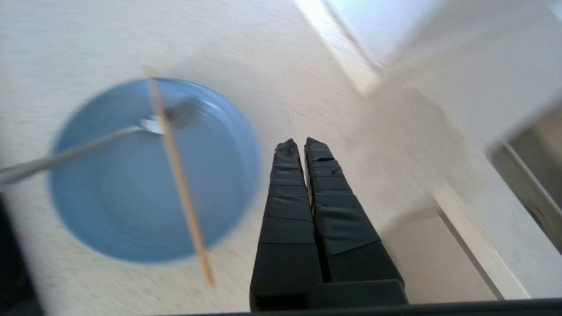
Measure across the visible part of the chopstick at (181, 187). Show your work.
Real size ≈ 27.8 cm
Edges: (148, 67), (209, 285)
Size in pixels = √((209 - 148)² + (285 - 67)²) = 226 px
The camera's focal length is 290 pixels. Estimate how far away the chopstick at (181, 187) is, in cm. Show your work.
Depth = focal length × real size / size in pixels = 290 × 27.8 / 226 = 35.7 cm
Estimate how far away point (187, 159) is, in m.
0.330
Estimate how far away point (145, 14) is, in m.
0.397
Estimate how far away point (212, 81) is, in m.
0.385
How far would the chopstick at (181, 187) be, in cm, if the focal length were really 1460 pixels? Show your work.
Depth = focal length × real size / size in pixels = 1460 × 27.8 / 226 = 179.6 cm
